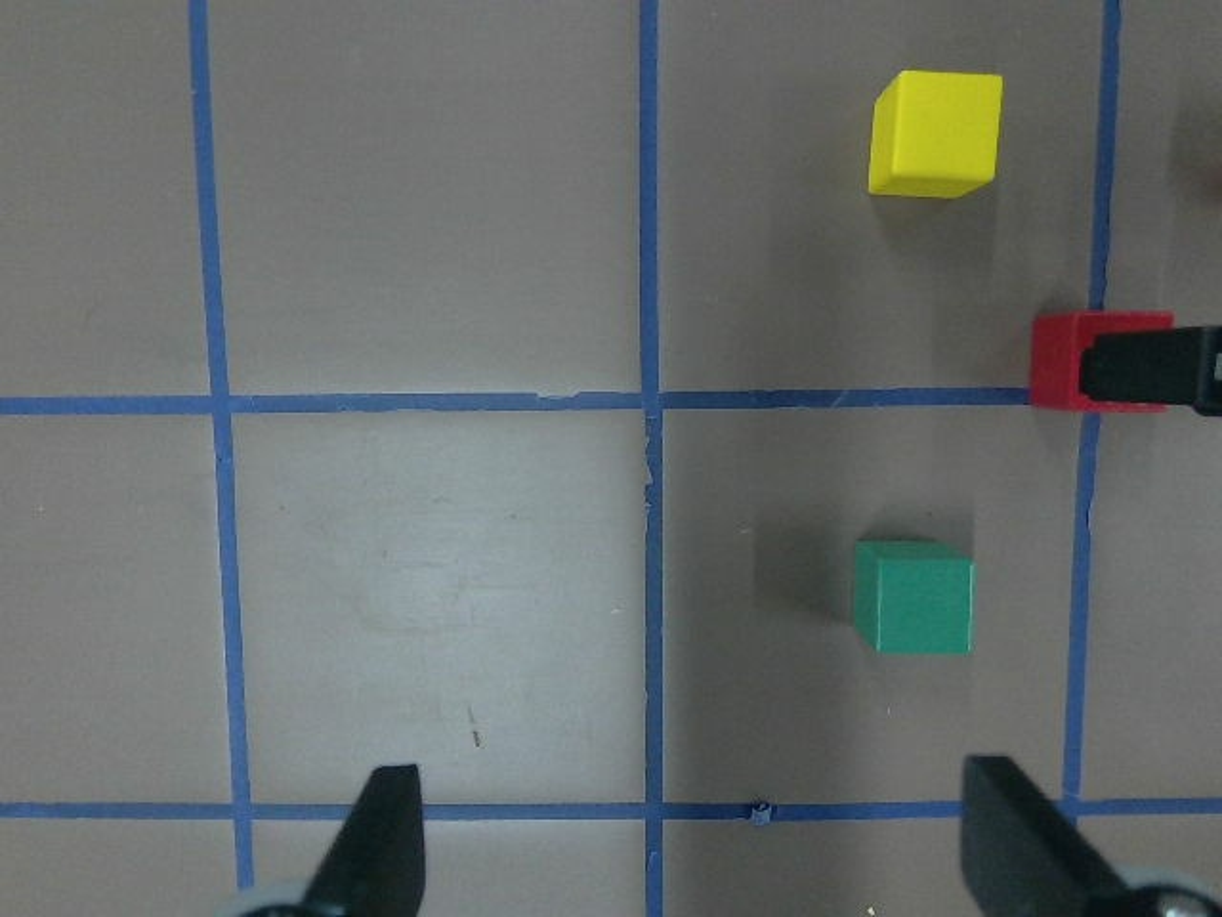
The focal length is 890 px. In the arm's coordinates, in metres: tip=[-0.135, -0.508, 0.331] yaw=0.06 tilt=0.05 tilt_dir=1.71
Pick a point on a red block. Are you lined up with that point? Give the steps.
Red block: at (1062, 335)
Where the gripper would land: (646, 527)
Error right in the picture ~ 0.210 m
Error up in the picture ~ 0.100 m
Picture right, in the arm's axes = (cos(yaw), sin(yaw)) = (cos(0.06), sin(0.06)) = (0.998, 0.060)
Picture up, in the arm's axes = (-sin(yaw), cos(yaw)) = (-0.060, 0.998)
Move = error right * picture right + error up * picture up = 0.210 * (0.998, 0.060) + 0.100 * (-0.060, 0.998) = (0.204, 0.112) m
Target = tip + move = (-0.135, -0.508) + (0.204, 0.112) = (0.069, -0.396) m
Length of the move = sqrt(0.204**2 + 0.112**2) = 0.233 m
Lined up (within 0.02 m)? 0.233 >= 0.02, so no
